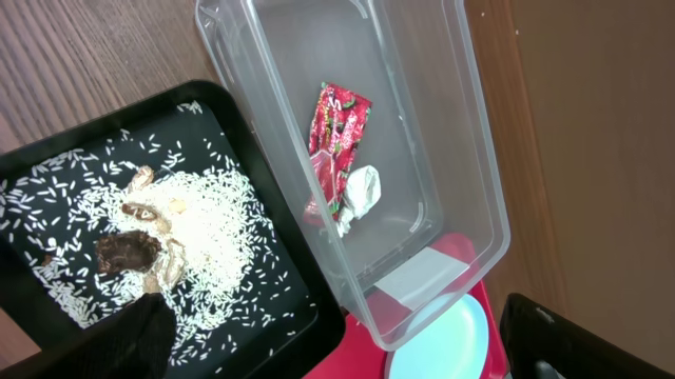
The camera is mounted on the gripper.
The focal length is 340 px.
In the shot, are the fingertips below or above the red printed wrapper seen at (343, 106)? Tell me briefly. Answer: The fingertips appear below the red printed wrapper seen at (343, 106) in the shot.
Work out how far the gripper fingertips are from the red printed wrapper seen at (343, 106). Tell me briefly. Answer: Right now, the red printed wrapper seen at (343, 106) is 264 mm from the gripper tips.
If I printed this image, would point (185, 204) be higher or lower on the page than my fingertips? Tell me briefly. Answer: Point (185, 204) is higher in the image.
